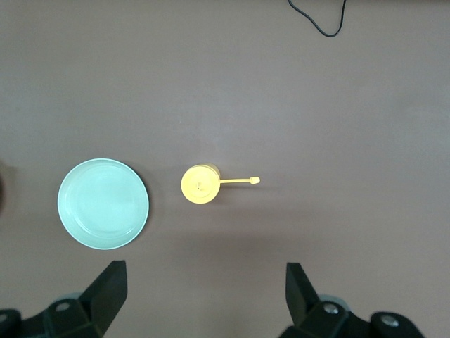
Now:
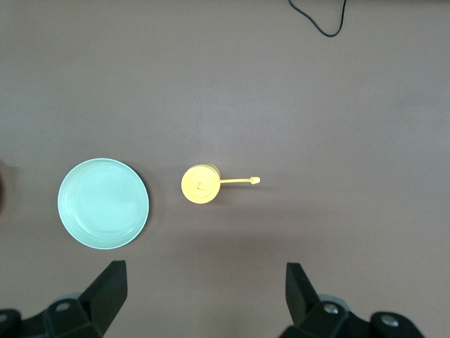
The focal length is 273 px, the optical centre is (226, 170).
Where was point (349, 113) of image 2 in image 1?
[349, 113]
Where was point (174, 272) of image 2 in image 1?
[173, 272]
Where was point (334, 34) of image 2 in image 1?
[334, 34]
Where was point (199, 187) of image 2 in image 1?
[199, 187]
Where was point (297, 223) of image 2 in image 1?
[297, 223]
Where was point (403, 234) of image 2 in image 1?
[403, 234]
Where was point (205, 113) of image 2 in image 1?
[205, 113]
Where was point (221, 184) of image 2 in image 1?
[221, 184]
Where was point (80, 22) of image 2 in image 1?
[80, 22]
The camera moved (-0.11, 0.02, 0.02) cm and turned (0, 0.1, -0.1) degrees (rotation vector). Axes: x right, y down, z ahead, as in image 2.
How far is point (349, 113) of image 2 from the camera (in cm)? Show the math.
Same point in image 1: (349, 113)
Lens distortion: small
With the camera's turn undone = (349, 113) rotated by (0, -0.1, 0.1) degrees = (349, 113)
Shift in x = 349 - 349 = 0 px, too small to triangulate
Depth by eye ~ 59.0 cm
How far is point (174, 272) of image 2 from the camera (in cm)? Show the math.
Same point in image 1: (173, 272)
Lens distortion: small
With the camera's turn undone = (173, 272) rotated by (0, -0.1, 0.1) degrees = (172, 272)
Shift in x = 172 - 174 = -2 px, too small to triangulate
Depth by eye ~ 61.6 cm
